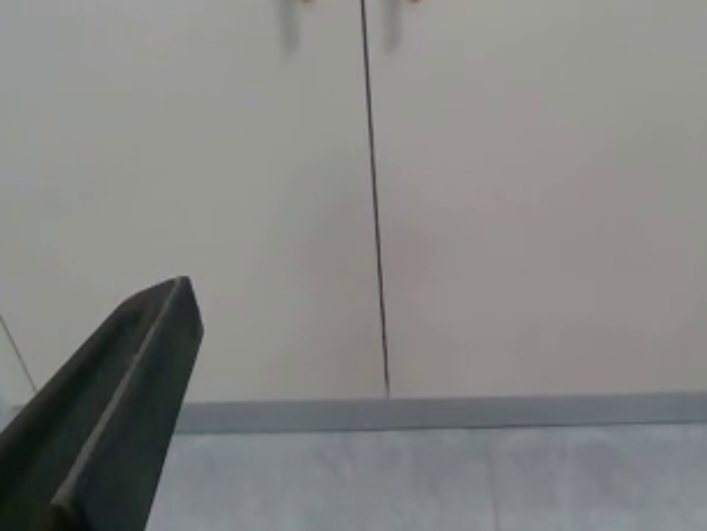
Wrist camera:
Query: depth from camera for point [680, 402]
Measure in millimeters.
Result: 909
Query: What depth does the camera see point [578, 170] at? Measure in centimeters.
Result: 66.8
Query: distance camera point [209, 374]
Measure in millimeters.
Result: 845
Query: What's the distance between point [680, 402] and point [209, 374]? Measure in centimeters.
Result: 58.2
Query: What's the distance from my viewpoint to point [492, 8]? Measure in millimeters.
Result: 591
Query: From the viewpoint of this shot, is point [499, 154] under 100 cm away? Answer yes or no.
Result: Yes.
